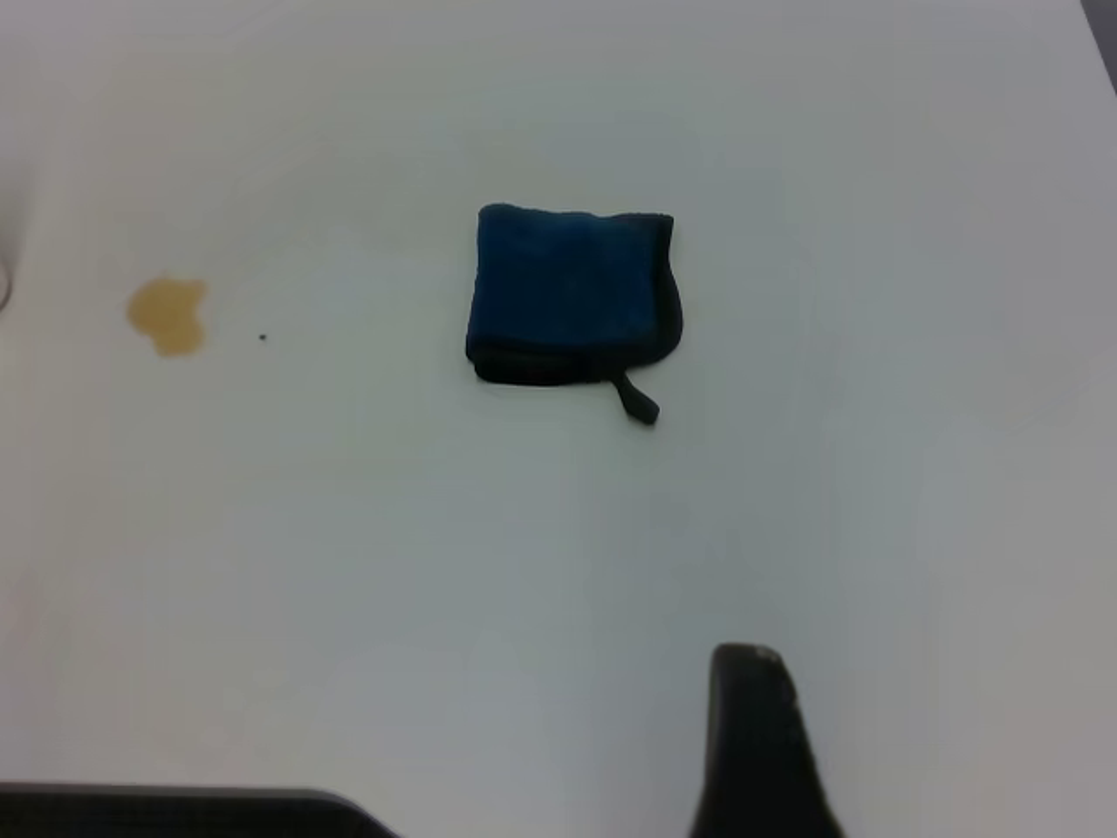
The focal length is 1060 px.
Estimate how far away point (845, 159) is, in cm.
65.9
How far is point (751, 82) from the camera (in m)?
0.697
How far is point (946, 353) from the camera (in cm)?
57.8
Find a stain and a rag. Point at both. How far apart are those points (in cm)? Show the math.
Stain: at (168, 315), depth ~ 59.8 cm
Rag: at (568, 288), depth ~ 58.6 cm
Difference in the image plane ~ 22.4 cm
Depth difference = 59.8 - 58.6 = 1.2 cm
Total distance = sqrt(difference in the image plane**2 + depth difference**2) = sqrt(22.4**2 + 1.2**2) = 22.4 cm
